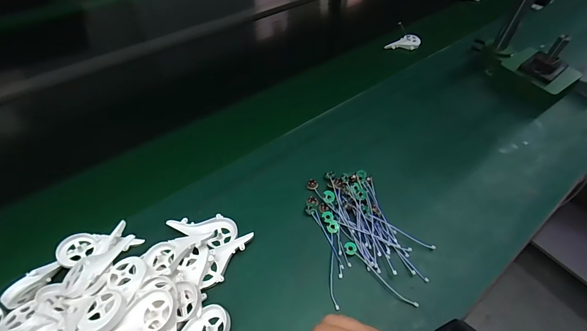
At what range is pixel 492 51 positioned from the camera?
0.689m

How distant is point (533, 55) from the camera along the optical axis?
64.8 cm

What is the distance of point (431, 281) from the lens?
1.319 ft

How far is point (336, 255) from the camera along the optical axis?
1.400ft

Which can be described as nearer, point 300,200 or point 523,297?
point 300,200

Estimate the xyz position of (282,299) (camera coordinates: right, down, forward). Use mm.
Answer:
(-13, 171, 398)

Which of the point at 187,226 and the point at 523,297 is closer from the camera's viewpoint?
the point at 187,226

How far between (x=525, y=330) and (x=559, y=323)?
119mm

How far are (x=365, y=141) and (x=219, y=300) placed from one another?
36.8 centimetres

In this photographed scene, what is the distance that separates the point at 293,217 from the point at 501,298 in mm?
1084

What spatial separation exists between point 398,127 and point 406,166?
0.088 meters

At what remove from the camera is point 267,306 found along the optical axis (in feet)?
1.291

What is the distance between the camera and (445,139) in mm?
550

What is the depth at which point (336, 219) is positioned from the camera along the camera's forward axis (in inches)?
17.82

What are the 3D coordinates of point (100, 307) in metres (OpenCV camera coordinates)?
(-0.206, 0.152, 0.346)

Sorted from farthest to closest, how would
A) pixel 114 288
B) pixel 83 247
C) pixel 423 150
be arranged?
pixel 423 150 > pixel 83 247 > pixel 114 288

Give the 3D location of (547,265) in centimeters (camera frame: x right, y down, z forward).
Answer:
(96.0, 37.9, 111.3)

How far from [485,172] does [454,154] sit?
0.059 metres

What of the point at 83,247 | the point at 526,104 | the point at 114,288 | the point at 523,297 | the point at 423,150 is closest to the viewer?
the point at 114,288

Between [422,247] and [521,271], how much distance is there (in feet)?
3.324

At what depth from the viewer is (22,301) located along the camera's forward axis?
387 mm

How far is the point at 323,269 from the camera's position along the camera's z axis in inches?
16.36

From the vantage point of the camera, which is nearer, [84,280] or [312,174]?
[84,280]
